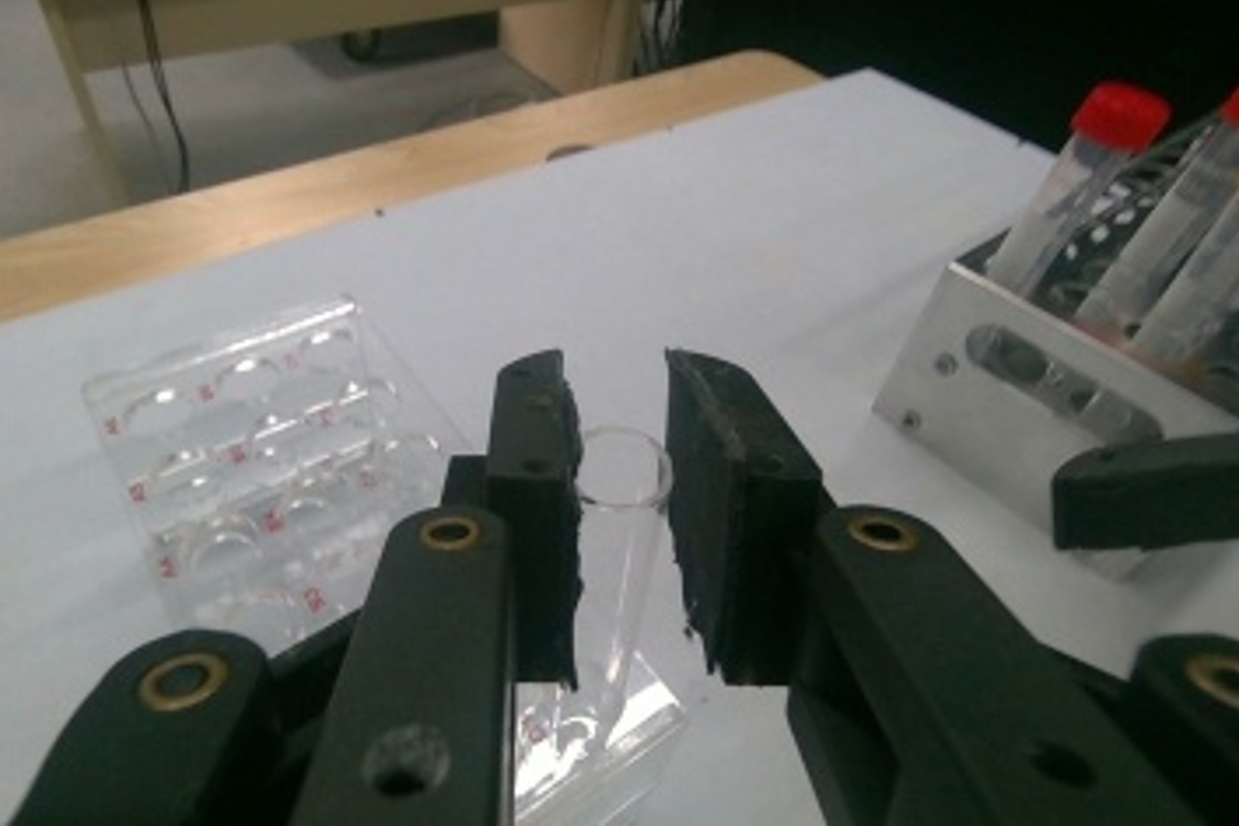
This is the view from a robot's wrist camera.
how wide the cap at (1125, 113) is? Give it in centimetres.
2.1

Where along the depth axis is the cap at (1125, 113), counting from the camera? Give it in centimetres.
21.4

